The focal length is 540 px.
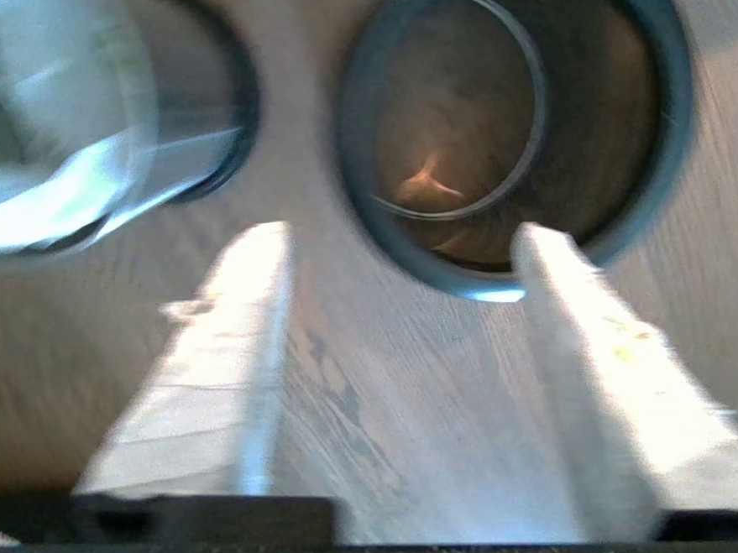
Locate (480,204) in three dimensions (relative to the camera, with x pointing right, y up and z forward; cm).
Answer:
(13.3, 8.6, 65.0)

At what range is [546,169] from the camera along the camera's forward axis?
0.630 metres

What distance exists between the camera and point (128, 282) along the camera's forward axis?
0.641 meters

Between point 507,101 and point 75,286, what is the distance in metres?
0.550

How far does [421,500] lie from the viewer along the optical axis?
773 mm

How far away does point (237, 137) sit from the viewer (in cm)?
59.2

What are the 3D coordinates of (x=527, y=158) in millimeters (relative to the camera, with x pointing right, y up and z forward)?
(187, 139, 641)

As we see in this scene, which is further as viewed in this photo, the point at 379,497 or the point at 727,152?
the point at 379,497

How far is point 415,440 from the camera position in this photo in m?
0.743

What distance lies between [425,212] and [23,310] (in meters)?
0.497

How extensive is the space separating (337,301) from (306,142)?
0.639ft

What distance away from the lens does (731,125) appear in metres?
0.597

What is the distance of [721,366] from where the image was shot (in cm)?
70.1

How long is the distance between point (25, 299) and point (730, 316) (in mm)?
859

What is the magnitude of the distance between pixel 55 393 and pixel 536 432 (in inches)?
24.87

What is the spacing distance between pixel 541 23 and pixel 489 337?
0.370m

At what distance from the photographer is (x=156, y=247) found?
63.1 centimetres

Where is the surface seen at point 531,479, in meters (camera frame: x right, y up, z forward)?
(0.231, -0.288, 0.773)

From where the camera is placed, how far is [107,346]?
66.4 cm
